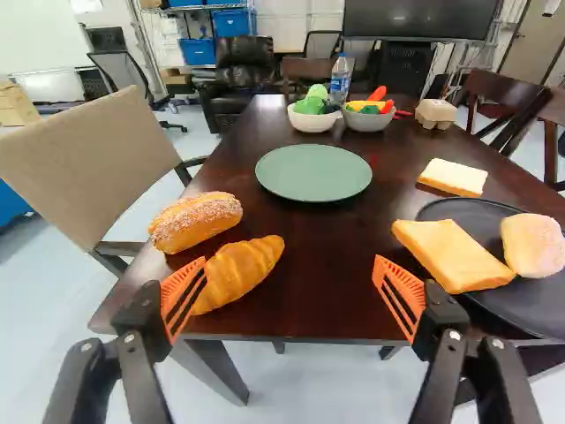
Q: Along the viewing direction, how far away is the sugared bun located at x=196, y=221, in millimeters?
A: 295 mm
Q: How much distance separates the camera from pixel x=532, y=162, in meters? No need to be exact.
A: 2.10 m
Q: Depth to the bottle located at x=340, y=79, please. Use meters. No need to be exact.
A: 0.71 m
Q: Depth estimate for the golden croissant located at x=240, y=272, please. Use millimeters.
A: 240 mm
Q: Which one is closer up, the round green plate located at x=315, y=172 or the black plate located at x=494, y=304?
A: the black plate
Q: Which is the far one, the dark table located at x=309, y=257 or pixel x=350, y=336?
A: the dark table located at x=309, y=257
